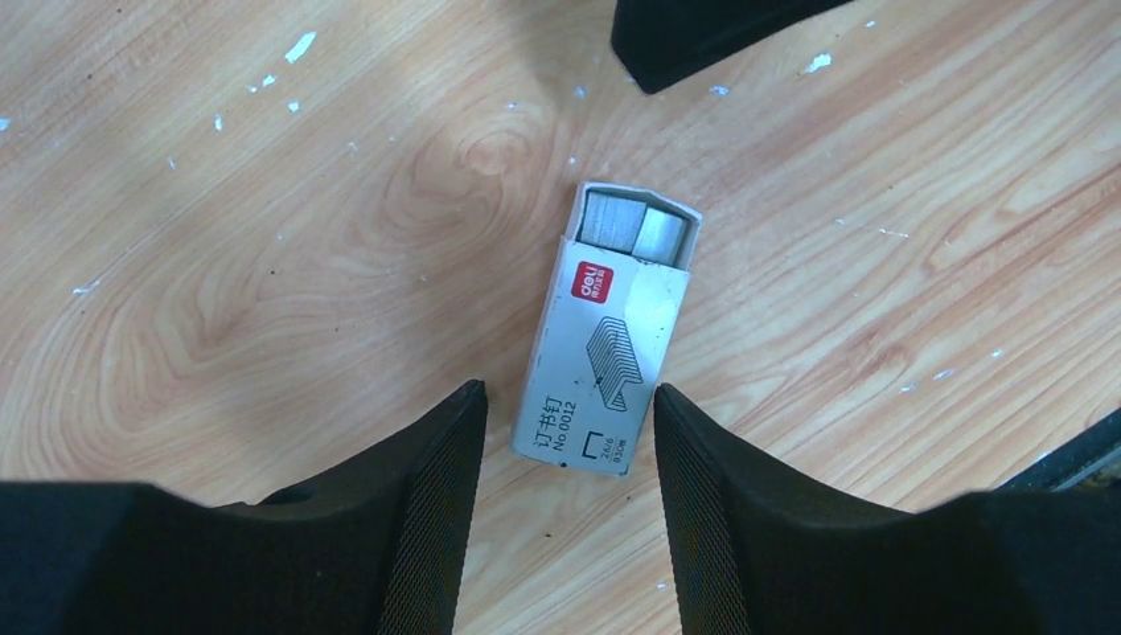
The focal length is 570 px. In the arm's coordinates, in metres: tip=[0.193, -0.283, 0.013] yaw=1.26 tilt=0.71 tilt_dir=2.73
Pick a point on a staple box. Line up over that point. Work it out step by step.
Staple box: pixel (602, 353)
Spot straight below the gripper: (567, 394)
Offset right in the image ≈ 0.007 m
Offset up in the image ≈ 0.014 m
Image right, in the arm's axes = (cos(yaw), sin(yaw)) = (cos(1.26), sin(1.26)) = (0.306, 0.952)
Image up, in the arm's axes = (-sin(yaw), cos(yaw)) = (-0.952, 0.306)
Move = offset right × image right + offset up × image up = 0.007 × (0.306, 0.952) + 0.014 × (-0.952, 0.306) = (-0.011, 0.011) m
New position = tip + move = (0.193, -0.283) + (-0.011, 0.011) = (0.182, -0.272) m
Length of the move = √((-0.011)² + 0.011²) = 0.016 m
Lined up already (within 0.02 m)? 0.016 < 0.02, so yes
